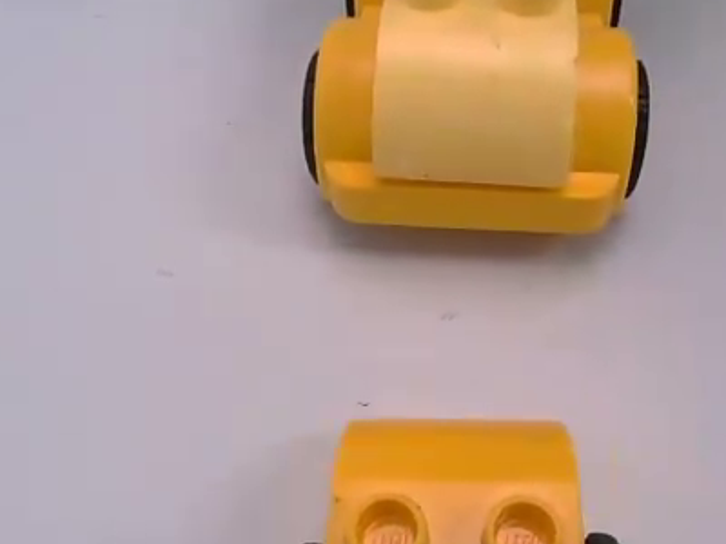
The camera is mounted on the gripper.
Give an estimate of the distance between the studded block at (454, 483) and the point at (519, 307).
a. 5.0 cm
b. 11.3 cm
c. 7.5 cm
a.
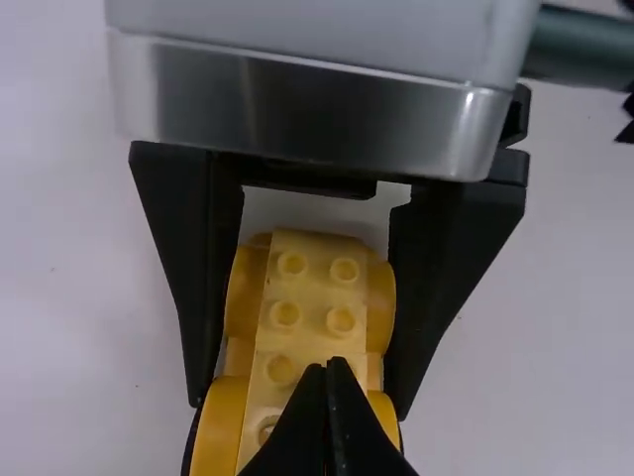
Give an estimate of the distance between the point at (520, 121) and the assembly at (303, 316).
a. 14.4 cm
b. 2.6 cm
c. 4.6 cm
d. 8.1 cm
d.
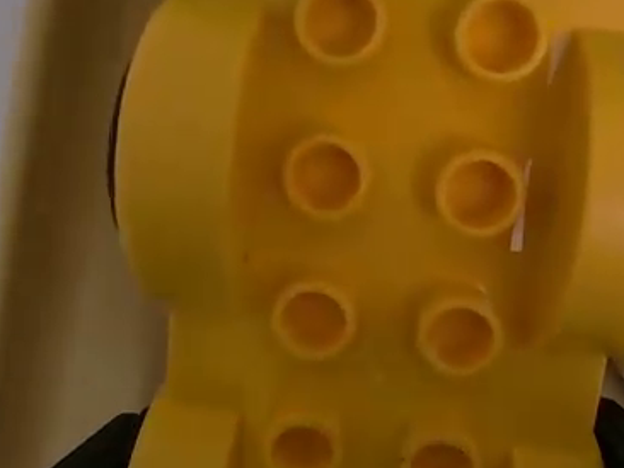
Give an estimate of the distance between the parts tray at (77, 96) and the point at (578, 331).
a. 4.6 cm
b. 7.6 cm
b.
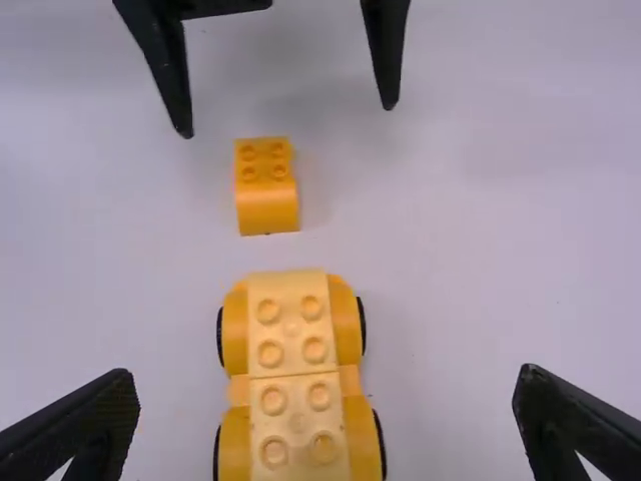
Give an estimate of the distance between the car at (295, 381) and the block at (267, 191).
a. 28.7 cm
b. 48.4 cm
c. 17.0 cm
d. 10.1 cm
d.
